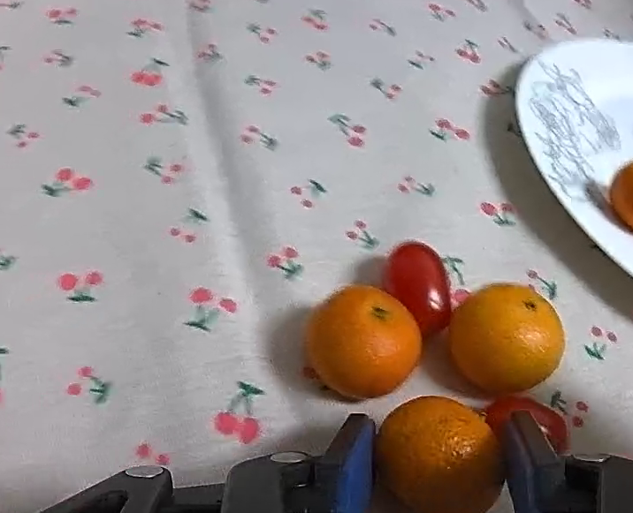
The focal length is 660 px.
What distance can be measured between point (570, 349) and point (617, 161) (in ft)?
0.361

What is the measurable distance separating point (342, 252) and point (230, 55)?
0.376ft

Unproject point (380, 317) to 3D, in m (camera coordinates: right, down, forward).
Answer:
(0.017, 0.016, 0.177)

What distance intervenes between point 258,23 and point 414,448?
224mm

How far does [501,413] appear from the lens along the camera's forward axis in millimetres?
173

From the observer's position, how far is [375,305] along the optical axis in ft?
0.586

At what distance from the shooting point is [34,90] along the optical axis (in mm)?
252

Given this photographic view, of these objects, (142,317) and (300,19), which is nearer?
(142,317)

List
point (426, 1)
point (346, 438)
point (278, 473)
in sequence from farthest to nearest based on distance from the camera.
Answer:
point (426, 1), point (346, 438), point (278, 473)

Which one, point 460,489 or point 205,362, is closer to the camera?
point 460,489

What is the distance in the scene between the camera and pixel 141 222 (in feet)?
0.713

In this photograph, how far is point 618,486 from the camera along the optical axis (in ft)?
0.282

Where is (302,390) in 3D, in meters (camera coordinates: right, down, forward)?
(-0.004, 0.038, 0.186)

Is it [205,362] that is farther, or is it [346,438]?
[205,362]

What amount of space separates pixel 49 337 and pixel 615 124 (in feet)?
0.850

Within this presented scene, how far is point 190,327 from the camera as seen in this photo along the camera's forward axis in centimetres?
19.4

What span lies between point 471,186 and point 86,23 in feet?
0.628

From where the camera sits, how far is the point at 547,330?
0.593 feet

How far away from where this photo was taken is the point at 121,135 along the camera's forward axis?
242 millimetres

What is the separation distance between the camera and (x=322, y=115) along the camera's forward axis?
0.866 ft

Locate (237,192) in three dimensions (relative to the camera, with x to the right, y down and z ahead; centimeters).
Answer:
(-2.8, -2.2, 23.1)

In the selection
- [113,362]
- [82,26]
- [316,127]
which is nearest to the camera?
[113,362]

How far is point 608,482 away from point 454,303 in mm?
127
